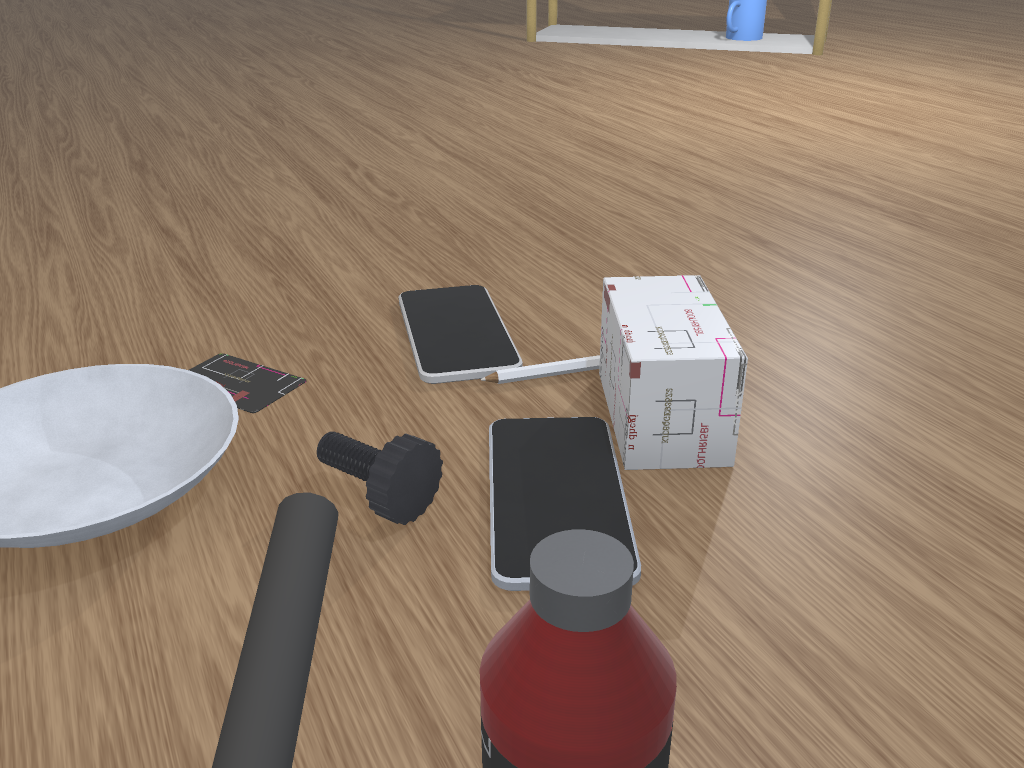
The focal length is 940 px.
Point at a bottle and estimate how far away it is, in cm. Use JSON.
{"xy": [577, 667], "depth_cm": 26.7}
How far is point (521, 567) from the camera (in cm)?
47.6
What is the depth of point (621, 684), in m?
0.269
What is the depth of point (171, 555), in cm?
49.9
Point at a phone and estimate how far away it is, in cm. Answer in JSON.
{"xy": [551, 490], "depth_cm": 53.5}
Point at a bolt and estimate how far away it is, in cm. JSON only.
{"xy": [388, 472], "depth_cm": 49.6}
